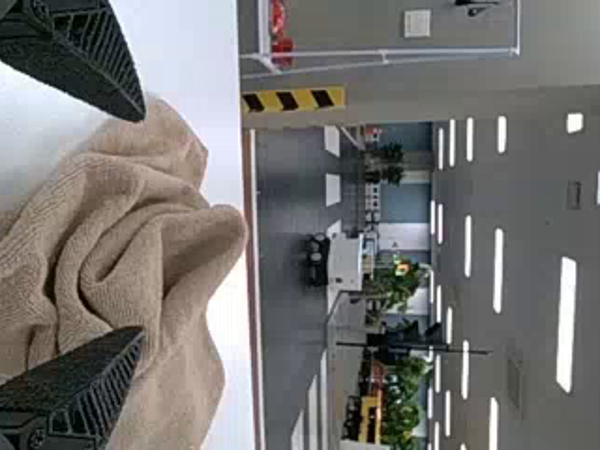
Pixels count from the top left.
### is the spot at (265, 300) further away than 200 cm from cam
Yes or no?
yes

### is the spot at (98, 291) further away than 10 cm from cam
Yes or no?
yes

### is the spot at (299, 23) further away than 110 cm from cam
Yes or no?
yes

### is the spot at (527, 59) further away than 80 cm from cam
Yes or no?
yes

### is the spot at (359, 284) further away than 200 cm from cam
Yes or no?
yes

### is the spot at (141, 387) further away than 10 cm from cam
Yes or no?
yes

